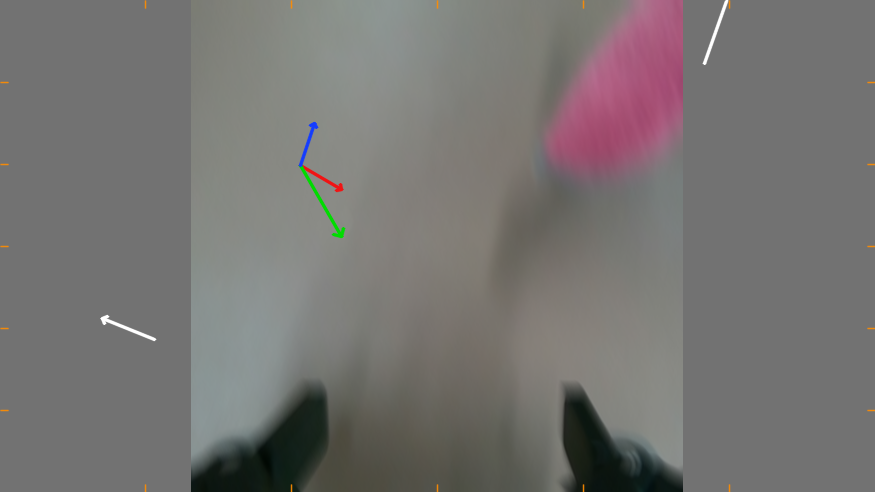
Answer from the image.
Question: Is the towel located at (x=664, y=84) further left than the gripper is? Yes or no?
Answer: no

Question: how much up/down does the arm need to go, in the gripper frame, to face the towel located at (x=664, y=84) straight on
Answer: up: 0.137 meters

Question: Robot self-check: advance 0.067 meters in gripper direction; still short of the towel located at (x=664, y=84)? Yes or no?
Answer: no

